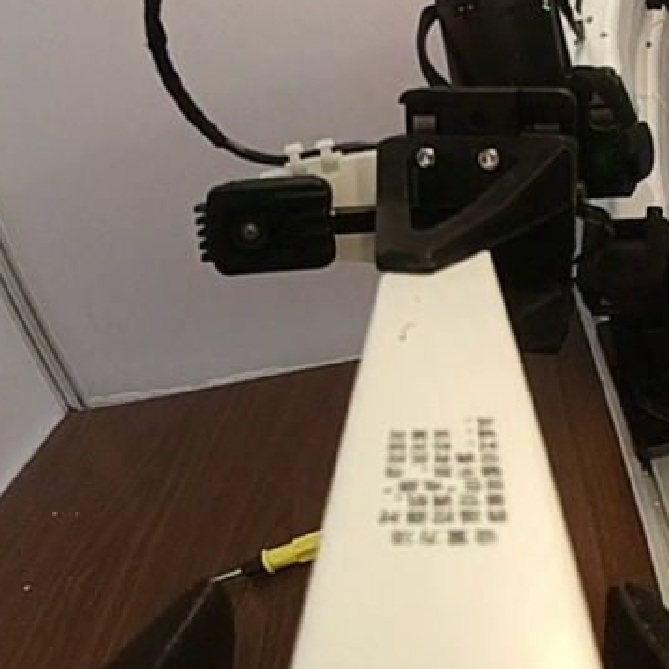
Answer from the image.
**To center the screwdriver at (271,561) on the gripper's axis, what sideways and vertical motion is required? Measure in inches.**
Left 4.2 inches, then down 10.9 inches.

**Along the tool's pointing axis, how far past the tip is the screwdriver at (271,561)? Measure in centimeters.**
~24.9 centimeters.

